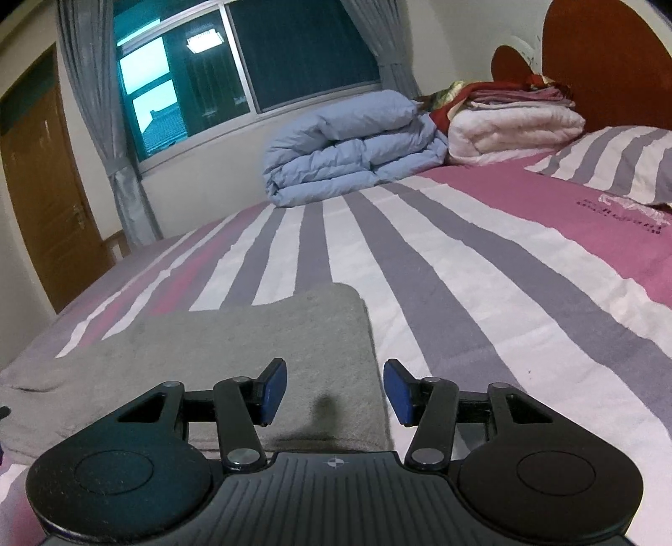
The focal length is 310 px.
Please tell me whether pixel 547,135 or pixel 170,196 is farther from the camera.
pixel 170,196

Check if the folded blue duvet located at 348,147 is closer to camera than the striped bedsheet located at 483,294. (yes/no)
No.

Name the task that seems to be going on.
Possibly folding a grey cloth

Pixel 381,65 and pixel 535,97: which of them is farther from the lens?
pixel 381,65

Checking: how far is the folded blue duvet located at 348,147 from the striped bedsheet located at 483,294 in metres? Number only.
0.7

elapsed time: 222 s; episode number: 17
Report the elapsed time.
The elapsed time is 222 s.

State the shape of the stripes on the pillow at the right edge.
The stripes are slightly curved bands.

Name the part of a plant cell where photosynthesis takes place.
The chloroplast

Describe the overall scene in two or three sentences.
A black gripper with two blue-tipped fingers reaches over a bed in a bedroom. The bed has striped bedding, with a grey cloth lying in front and folded bedding piled near the far side. A window with grey curtains and a brown door are in the background.

